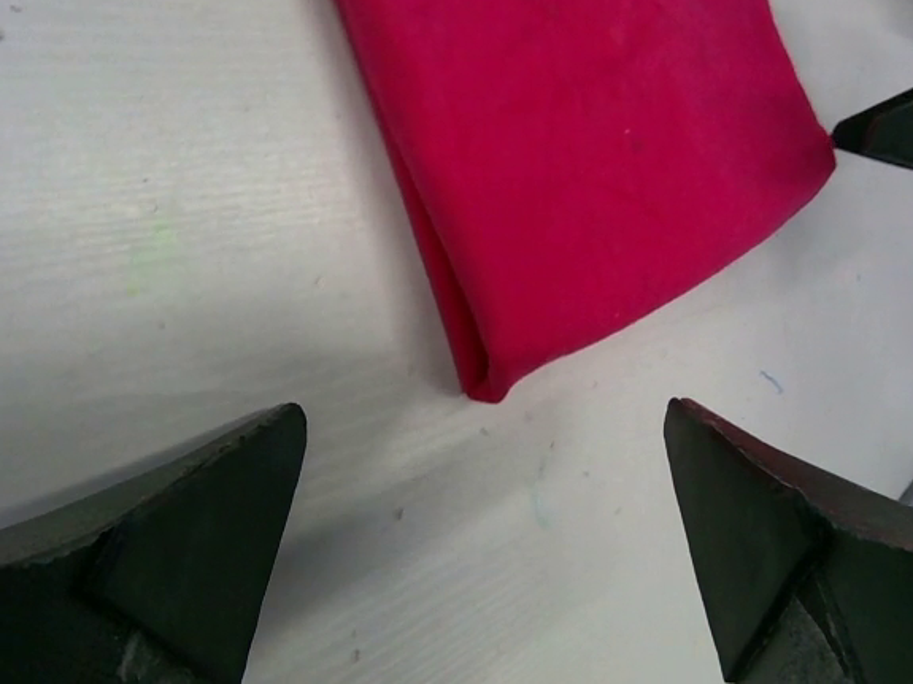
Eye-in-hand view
camera to the red cloth at 600,129 distance pls
[centimetres] No need to be exact. Write numbers in words.
twenty centimetres
Sideways move to line up with the red cloth at 600,129, please. [centimetres] No need to be exact. Write numbers in words.
right by four centimetres
